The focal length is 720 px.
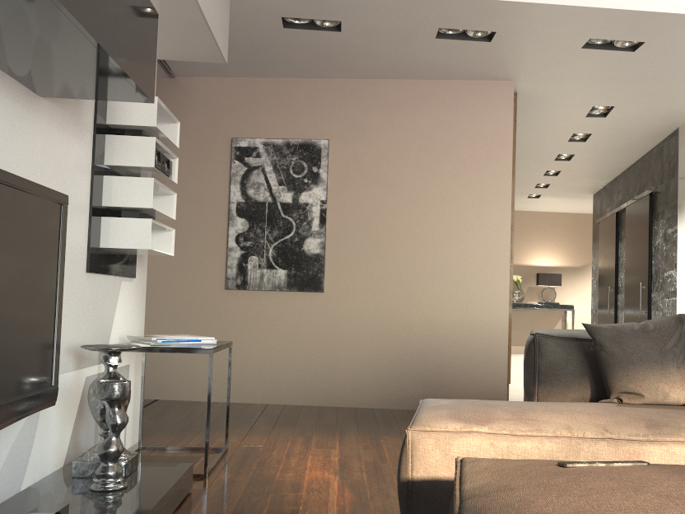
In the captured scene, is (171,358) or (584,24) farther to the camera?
(171,358)

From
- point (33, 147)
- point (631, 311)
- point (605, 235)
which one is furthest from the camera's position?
point (605, 235)

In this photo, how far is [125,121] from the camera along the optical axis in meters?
3.29

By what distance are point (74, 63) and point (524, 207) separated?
1069 cm

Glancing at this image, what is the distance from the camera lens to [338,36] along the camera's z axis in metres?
4.74

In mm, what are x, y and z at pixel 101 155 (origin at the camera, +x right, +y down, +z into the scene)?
(-1029, -437, 3243)

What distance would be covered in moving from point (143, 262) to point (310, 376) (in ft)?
6.28

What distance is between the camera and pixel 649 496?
4.22 feet

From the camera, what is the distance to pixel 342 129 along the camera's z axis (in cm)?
559

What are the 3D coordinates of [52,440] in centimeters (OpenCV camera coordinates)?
(-108, 69, 282)

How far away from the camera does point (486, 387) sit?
5287mm

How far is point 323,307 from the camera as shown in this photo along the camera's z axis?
217 inches

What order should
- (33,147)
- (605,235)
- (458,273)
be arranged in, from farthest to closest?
(605,235), (458,273), (33,147)

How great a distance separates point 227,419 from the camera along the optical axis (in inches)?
150

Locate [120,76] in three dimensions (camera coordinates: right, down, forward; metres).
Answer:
(-0.68, -0.56, 2.32)

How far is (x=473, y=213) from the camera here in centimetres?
539

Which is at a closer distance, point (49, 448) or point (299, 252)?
point (49, 448)

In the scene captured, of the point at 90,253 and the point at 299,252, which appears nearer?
the point at 90,253

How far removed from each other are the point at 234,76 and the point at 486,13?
225cm

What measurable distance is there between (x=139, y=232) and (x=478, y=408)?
1664 mm

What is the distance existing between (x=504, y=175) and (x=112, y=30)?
373 centimetres

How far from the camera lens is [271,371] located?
219 inches

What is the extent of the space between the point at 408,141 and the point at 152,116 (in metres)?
2.60
